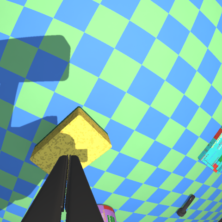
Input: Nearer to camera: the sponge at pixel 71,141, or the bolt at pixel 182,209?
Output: the sponge
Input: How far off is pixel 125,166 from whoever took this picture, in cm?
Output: around 27.2 centimetres
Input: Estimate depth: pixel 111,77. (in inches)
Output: around 8.5 inches
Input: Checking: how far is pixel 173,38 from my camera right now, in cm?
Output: around 21.2 centimetres
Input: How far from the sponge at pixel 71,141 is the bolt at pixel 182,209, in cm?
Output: around 34.4 centimetres
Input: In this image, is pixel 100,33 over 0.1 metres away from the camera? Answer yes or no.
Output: yes
